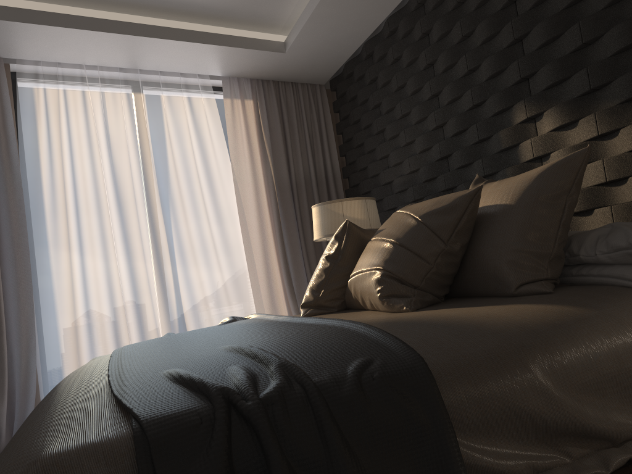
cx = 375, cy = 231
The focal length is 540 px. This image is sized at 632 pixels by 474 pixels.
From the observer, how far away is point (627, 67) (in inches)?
85.1

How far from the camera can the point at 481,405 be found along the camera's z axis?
115 cm

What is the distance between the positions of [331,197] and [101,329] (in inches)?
82.7

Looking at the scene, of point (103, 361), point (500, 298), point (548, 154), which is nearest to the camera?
point (500, 298)

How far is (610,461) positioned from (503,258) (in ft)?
2.45

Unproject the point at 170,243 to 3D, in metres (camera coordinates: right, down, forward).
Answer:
(-1.55, 0.09, 4.11)

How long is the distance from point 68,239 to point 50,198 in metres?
0.30

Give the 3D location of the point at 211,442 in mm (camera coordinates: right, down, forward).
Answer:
(-277, 356, 914)

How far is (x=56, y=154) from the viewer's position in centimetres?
369

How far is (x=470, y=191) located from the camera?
74.6 inches

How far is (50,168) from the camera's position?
12.1 ft

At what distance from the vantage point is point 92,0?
3.40 metres

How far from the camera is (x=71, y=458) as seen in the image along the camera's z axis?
862 mm

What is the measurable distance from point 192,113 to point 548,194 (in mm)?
3307

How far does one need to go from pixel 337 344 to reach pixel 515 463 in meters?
0.46

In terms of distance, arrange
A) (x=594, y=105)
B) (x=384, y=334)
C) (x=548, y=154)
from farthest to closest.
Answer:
(x=548, y=154), (x=594, y=105), (x=384, y=334)

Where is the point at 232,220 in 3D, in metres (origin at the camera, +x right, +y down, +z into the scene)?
(-1.15, -0.09, 4.36)

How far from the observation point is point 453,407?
3.69 feet

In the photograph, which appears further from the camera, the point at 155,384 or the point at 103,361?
the point at 103,361

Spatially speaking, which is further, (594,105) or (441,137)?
(441,137)

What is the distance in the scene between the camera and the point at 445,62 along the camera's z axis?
10.6ft

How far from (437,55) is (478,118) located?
552 mm
